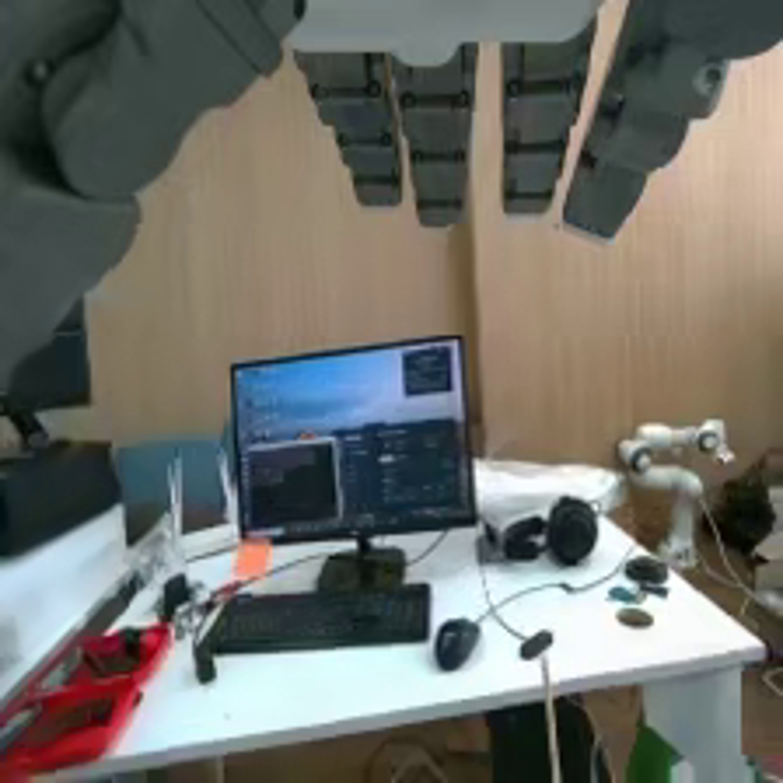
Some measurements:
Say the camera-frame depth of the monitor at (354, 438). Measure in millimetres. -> approx. 1087 millimetres
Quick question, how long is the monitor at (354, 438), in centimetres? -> approx. 53.1 centimetres
